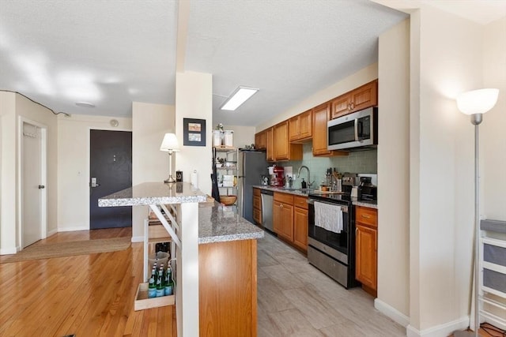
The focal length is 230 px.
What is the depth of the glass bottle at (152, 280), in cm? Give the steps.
Edges: (153, 267), (152, 298)
True size ≈ 28.8 cm
Apparent size = √((153 − 152)² + (298 − 267)²) = 31 px
Depth = focal length × true size ÷ apparent size = 230 × 28.8 ÷ 31 = 213.7 cm
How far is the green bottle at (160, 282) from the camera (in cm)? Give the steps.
Edges: (160, 264), (160, 296)
True size ≈ 30.7 cm
Apparent size = 296 − 264 = 32 px
Depth = focal length × true size ÷ apparent size = 230 × 30.7 ÷ 32 = 220.7 cm
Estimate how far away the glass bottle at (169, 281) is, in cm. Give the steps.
Edges: (169, 264), (168, 295)
True size ≈ 30.5 cm
Apparent size = √((169 − 168)² + (295 − 264)²) = 31 px
Depth = focal length × true size ÷ apparent size = 230 × 30.5 ÷ 31 = 226.3 cm
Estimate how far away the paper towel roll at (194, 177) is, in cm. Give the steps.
Edges: (194, 169), (194, 187)
True size ≈ 20.9 cm
Apparent size = 187 − 169 = 18 px
Depth = focal length × true size ÷ apparent size = 230 × 20.9 ÷ 18 = 267.1 cm
